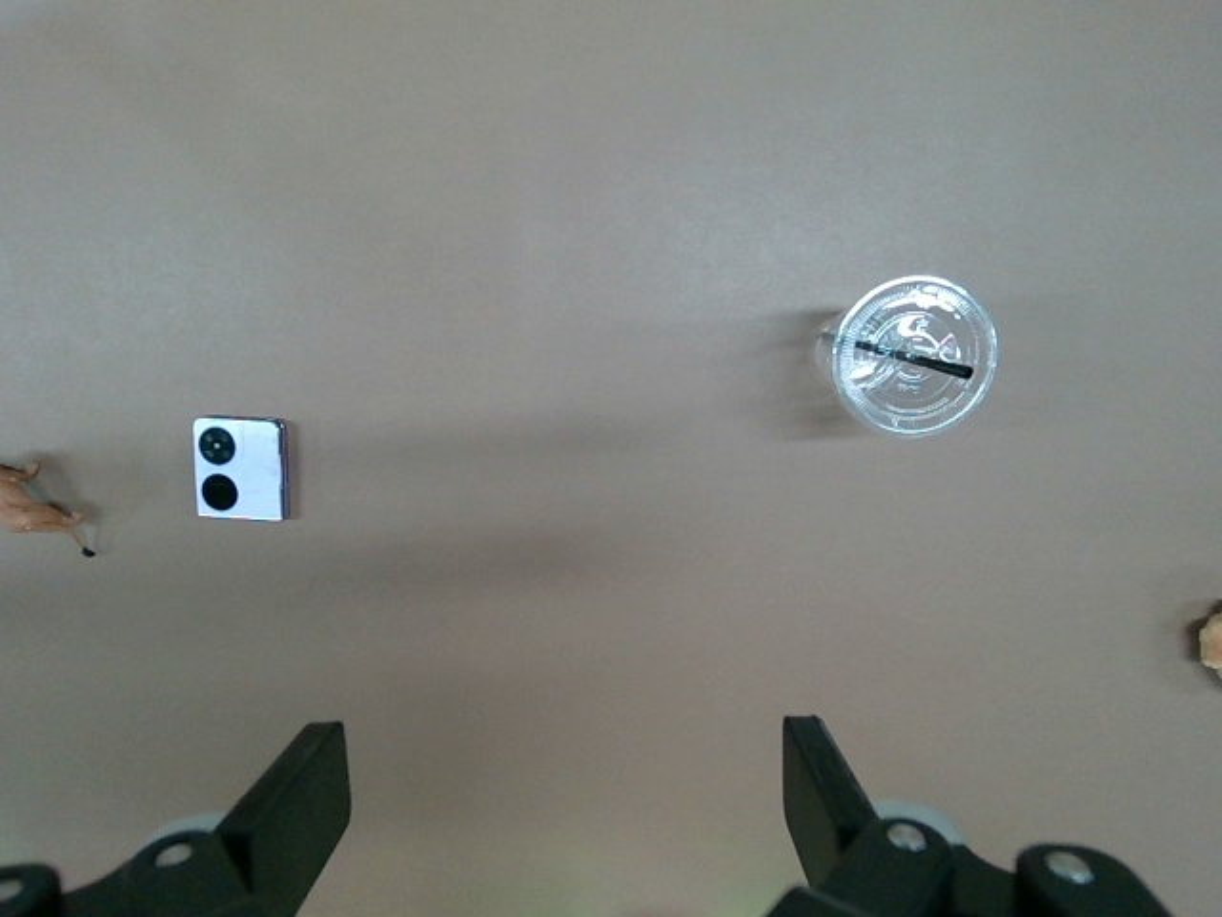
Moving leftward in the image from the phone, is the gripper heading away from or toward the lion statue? toward
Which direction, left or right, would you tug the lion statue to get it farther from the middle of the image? left
